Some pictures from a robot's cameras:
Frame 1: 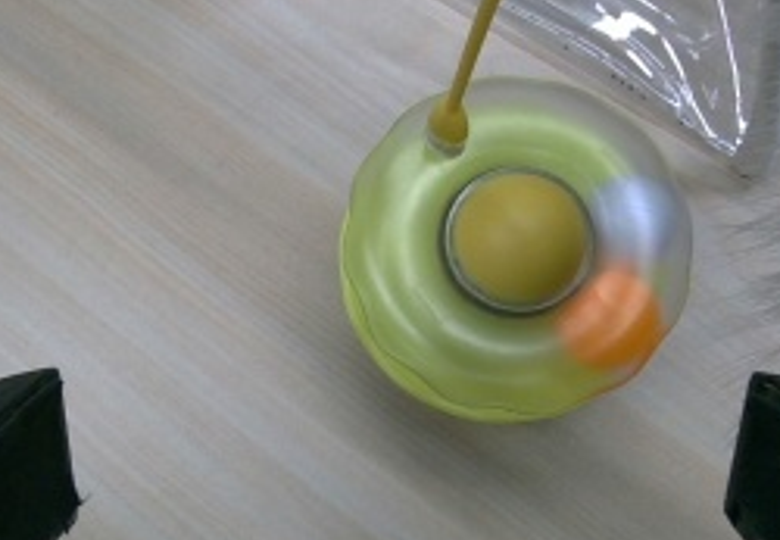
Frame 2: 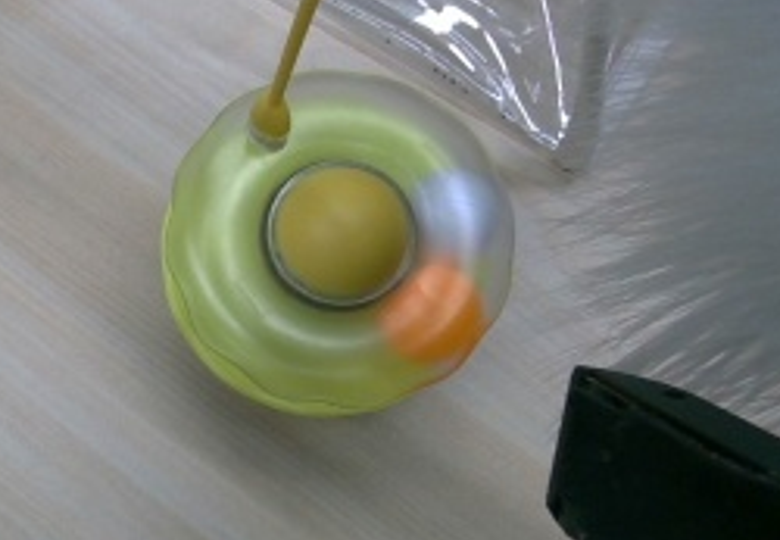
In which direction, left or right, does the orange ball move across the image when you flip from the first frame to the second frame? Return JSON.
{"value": "left"}
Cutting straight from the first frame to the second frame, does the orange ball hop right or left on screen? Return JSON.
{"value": "left"}
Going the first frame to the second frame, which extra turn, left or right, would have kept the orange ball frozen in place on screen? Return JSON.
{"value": "left"}
